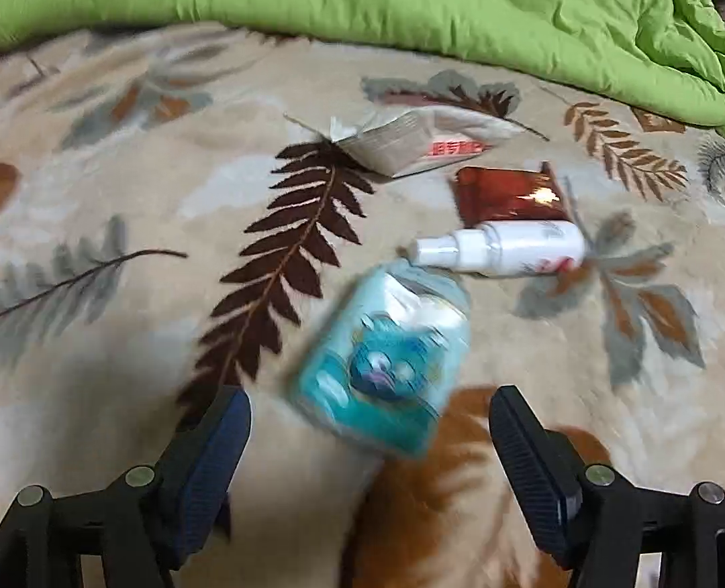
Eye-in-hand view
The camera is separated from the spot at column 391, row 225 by 9 inches.
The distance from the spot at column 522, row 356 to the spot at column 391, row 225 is 4 inches.
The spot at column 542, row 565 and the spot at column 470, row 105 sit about 13 inches from each other.
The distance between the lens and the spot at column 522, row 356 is 8 inches.
